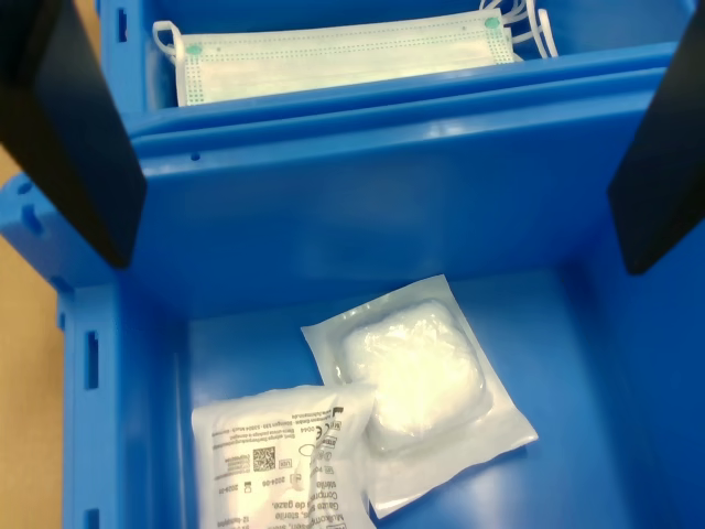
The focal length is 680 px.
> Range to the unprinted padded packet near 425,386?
0.272 m
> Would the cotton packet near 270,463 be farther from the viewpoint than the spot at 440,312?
no
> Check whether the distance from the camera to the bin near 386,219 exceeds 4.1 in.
yes
